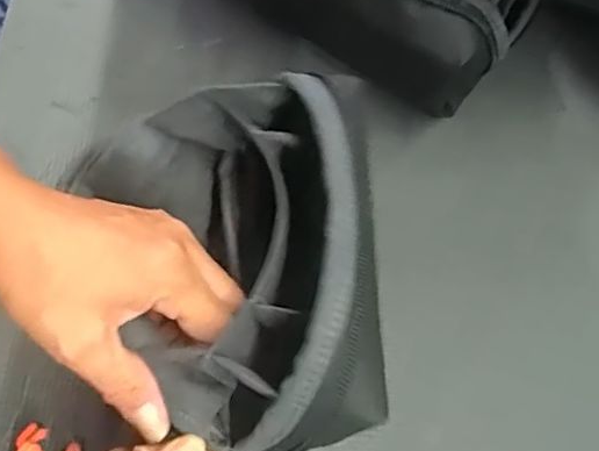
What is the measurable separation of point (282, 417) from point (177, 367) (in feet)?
0.181

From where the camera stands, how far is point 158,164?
321 millimetres

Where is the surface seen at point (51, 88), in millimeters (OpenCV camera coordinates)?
(-164, -90, 439)

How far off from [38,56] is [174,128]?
18.9cm

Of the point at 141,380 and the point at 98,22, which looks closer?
the point at 141,380

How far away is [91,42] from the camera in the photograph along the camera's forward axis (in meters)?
0.457

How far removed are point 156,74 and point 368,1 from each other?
17.2 cm

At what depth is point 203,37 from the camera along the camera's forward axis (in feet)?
1.481

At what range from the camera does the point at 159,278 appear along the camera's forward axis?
24.8 centimetres

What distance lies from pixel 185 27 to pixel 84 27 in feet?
0.231

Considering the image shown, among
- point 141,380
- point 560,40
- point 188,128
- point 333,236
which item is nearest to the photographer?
point 333,236

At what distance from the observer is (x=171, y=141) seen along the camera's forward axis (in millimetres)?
323

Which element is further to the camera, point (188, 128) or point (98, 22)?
point (98, 22)

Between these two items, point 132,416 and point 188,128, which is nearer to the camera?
point 132,416

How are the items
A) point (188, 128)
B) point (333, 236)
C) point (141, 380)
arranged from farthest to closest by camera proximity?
point (188, 128), point (141, 380), point (333, 236)

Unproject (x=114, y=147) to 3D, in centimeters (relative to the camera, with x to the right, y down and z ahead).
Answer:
(-9.0, -3.8, 32.3)

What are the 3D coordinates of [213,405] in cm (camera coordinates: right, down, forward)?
(-3.5, 7.3, 26.8)

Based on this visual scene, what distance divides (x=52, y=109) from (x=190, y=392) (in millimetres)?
247

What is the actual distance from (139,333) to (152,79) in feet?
0.738

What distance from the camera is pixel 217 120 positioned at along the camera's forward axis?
12.52 inches

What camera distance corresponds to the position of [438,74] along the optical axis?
1.148 ft

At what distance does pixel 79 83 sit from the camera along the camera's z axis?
1.449 ft

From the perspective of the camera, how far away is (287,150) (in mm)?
293
